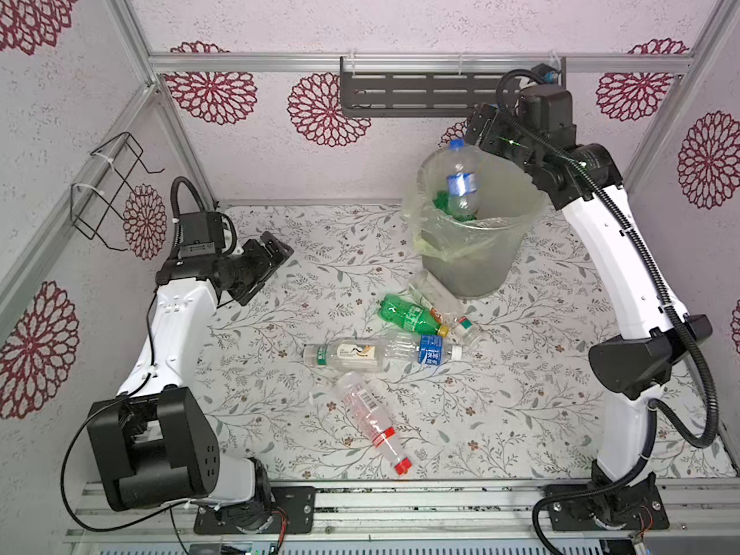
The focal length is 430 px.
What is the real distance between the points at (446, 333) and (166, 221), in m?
0.726
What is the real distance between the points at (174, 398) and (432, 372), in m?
0.587
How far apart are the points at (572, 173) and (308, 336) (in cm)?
67.4
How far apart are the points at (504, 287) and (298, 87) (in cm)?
68.3
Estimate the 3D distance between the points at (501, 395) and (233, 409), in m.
0.541
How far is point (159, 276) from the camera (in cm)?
57.9
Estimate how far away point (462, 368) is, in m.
0.920
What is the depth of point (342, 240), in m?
1.149
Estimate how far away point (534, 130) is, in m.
0.566
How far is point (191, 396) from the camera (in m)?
0.443
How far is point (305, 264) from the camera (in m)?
1.101
